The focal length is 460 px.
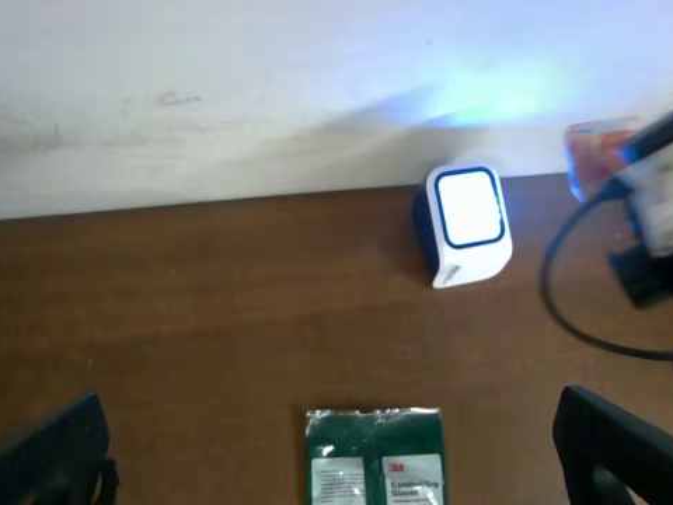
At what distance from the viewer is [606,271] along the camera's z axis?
1.903ft

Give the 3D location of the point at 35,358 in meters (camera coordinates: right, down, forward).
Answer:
(-0.303, 0.107, 0.453)

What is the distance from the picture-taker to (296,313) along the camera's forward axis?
0.506 metres

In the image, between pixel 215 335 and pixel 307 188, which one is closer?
pixel 215 335

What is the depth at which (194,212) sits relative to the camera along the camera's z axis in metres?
0.538

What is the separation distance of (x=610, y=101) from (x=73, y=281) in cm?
61.5

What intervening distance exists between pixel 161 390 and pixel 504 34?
457 mm

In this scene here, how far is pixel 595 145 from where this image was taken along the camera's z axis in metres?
0.362

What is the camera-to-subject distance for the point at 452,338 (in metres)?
0.518

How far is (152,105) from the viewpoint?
1.277ft

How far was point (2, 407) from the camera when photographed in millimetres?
431

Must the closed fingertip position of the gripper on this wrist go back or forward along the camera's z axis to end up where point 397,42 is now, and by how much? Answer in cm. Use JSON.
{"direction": "forward", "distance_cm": 27.4}

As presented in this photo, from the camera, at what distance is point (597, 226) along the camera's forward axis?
0.607m

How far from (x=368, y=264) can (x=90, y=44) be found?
346mm

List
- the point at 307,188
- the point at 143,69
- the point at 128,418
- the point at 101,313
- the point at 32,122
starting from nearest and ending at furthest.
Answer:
the point at 143,69
the point at 32,122
the point at 128,418
the point at 101,313
the point at 307,188

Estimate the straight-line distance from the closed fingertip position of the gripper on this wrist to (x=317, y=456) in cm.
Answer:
38.9

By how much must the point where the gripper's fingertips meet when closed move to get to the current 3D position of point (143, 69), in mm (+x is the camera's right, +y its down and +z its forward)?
(-148, -176, 256)

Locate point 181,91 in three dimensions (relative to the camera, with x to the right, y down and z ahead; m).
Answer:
(-0.129, -0.134, 0.379)

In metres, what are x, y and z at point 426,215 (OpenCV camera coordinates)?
(0.101, -0.041, 0.508)

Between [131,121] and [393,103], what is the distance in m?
0.241

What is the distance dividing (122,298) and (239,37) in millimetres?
302

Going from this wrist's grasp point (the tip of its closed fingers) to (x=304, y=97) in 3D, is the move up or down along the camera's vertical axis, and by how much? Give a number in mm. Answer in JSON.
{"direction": "up", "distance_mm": 174}

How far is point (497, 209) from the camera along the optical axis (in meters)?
0.506

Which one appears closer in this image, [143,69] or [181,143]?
[143,69]

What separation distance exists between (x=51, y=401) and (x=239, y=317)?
7.73 inches

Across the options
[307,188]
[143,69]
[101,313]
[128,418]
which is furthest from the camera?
[307,188]
